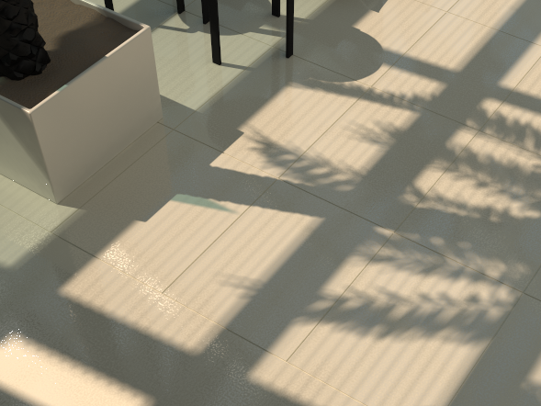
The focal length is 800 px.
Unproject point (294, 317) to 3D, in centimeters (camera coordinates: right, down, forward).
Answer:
(13, 61, 427)

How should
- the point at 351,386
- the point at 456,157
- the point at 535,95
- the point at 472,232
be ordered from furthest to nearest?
the point at 535,95, the point at 456,157, the point at 472,232, the point at 351,386

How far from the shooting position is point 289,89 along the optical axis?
574cm

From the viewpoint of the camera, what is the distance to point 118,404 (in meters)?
3.87

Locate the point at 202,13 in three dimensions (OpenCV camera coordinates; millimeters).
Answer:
(-489, -1341, 6266)

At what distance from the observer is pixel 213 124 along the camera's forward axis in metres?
5.47

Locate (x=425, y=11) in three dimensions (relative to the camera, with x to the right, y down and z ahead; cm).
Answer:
(118, -141, 645)

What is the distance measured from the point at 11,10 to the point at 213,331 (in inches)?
77.3

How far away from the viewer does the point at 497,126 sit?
5457mm

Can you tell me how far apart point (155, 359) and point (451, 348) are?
1.54 meters

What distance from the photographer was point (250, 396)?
3.90 metres

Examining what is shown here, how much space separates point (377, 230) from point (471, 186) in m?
0.72

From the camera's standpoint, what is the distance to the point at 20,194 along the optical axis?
4982 mm

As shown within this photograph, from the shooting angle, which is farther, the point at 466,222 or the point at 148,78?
the point at 148,78

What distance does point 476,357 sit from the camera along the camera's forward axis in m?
4.07

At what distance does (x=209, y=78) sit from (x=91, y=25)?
965 millimetres

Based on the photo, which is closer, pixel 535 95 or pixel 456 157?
pixel 456 157

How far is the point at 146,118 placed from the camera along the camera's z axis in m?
5.36

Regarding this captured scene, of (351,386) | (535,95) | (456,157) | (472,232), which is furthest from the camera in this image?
(535,95)

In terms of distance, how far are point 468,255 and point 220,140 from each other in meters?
1.77

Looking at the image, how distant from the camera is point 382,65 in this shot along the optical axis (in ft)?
19.5

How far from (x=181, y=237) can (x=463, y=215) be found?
66.0 inches
